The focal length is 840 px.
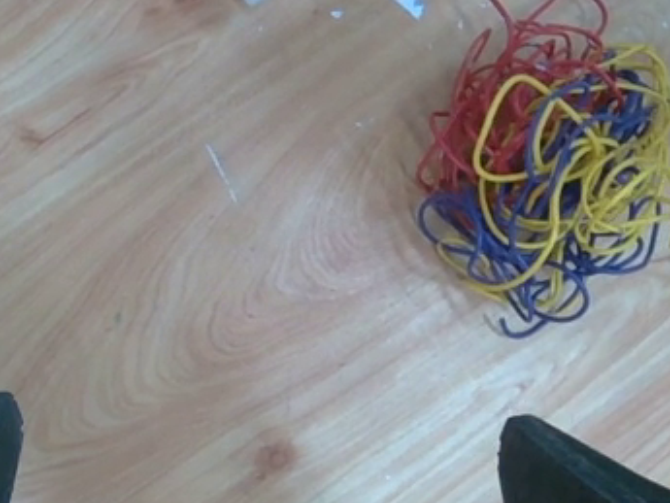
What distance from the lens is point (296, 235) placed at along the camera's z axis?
1.001ft

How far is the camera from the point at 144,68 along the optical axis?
0.952ft

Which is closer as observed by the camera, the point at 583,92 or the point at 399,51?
the point at 583,92

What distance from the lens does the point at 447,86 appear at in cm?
32.2

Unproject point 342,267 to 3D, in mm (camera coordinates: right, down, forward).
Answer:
(2, 6, 310)

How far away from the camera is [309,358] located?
0.306 m

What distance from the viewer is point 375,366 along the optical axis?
1.028 feet

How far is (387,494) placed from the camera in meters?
0.315

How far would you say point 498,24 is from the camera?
0.328 meters

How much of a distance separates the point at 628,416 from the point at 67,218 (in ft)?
0.759

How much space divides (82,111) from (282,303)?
0.097m

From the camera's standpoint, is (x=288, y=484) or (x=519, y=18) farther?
(x=519, y=18)

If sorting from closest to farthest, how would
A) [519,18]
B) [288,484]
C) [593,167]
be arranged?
[593,167] < [288,484] < [519,18]

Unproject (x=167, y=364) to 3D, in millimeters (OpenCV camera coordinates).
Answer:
(-60, 40, 292)

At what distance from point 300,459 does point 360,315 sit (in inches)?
2.26

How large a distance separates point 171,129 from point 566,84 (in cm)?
13.4

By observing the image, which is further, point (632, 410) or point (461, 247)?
point (632, 410)

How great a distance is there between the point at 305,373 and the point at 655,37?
0.190m

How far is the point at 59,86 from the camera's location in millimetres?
282

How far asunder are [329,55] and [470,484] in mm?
170

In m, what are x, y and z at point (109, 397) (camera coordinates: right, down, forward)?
(-0.079, 0.051, 0.286)

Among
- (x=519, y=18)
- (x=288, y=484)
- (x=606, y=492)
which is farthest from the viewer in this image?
(x=519, y=18)

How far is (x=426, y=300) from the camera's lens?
31.9 cm
